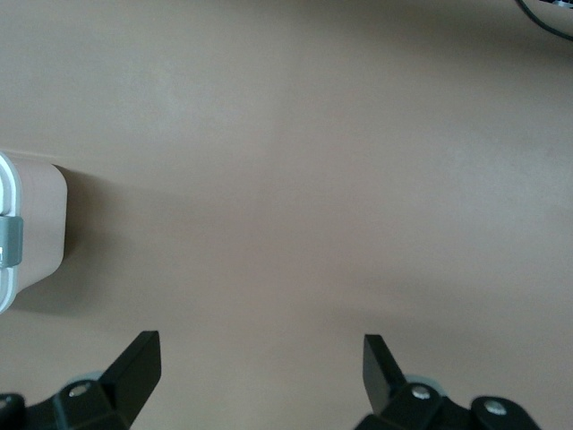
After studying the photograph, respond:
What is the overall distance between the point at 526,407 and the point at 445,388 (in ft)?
0.452

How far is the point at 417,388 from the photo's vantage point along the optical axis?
0.104 meters

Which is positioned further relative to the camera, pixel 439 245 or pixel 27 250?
pixel 439 245

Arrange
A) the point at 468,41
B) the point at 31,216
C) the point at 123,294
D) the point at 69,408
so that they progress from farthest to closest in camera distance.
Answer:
the point at 123,294 → the point at 468,41 → the point at 31,216 → the point at 69,408

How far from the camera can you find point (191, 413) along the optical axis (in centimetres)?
58.6

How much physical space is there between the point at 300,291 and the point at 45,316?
0.426 meters

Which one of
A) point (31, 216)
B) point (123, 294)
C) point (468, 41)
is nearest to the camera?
point (31, 216)

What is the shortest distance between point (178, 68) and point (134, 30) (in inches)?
3.32

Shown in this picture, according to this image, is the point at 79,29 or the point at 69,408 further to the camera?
the point at 79,29

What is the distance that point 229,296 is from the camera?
1.830 feet

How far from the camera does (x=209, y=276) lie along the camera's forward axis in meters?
0.554

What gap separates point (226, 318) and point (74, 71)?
448mm

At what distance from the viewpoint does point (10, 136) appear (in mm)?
534

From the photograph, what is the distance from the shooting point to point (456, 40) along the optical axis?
501 millimetres

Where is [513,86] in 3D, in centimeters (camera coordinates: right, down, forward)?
(33.2, -19.2, 50.6)

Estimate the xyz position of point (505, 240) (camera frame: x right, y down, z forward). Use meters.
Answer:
(0.337, 0.038, 0.534)

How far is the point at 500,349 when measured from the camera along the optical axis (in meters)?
0.556

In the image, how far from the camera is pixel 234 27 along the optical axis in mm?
505

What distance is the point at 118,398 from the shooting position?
0.118 m

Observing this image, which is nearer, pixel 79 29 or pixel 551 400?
pixel 79 29

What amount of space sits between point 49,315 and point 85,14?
47.8 centimetres

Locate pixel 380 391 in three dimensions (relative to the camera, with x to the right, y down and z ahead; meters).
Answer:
(0.033, 0.062, 0.122)

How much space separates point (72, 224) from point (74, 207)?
2.8cm
